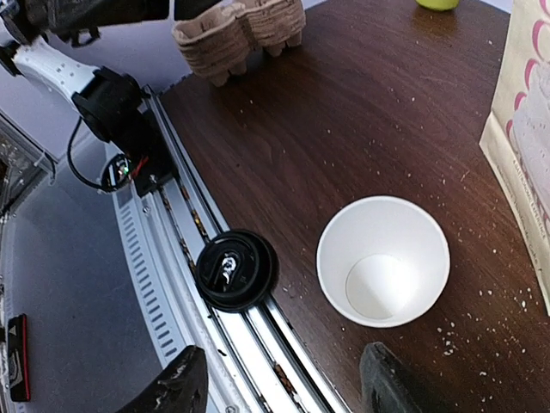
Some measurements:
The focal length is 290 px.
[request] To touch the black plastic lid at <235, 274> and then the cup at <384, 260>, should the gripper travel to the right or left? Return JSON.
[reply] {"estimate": "right"}
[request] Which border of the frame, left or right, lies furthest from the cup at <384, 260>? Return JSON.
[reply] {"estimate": "left"}
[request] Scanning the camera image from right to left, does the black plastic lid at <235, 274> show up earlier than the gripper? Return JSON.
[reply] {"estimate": "no"}
